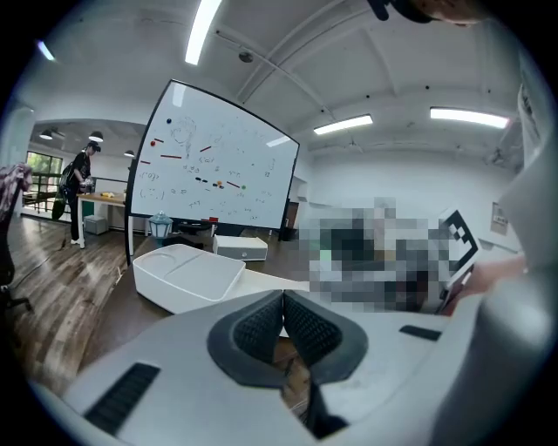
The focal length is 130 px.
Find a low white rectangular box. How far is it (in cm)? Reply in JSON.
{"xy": [241, 248], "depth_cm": 58.5}
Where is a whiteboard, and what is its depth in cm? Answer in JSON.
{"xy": [210, 160], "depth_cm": 77.1}
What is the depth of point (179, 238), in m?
0.619
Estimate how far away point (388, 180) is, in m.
2.532
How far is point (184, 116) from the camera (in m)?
0.580
